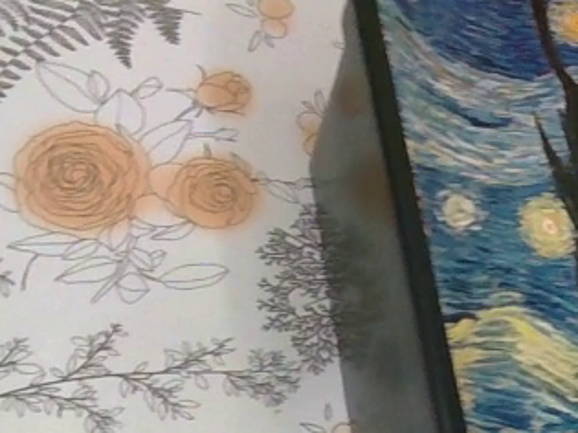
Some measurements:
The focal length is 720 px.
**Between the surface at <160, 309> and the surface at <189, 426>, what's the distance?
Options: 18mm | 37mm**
37mm

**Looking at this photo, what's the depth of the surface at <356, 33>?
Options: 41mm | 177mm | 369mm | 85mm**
177mm

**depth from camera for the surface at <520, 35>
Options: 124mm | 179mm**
179mm

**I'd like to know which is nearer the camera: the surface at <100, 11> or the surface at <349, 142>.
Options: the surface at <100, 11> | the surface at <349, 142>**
the surface at <349, 142>

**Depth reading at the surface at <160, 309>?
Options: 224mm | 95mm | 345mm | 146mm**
224mm

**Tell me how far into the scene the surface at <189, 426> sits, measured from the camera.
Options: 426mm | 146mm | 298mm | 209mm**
209mm

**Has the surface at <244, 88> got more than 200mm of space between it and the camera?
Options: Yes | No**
Yes

